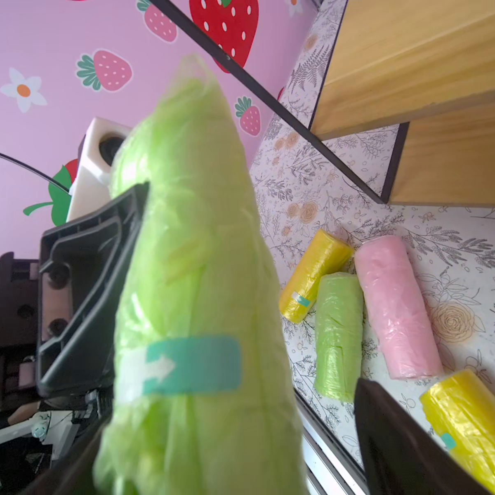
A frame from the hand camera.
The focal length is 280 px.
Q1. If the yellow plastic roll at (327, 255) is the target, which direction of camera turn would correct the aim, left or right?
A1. right

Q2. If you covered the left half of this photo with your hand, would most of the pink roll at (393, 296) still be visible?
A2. yes

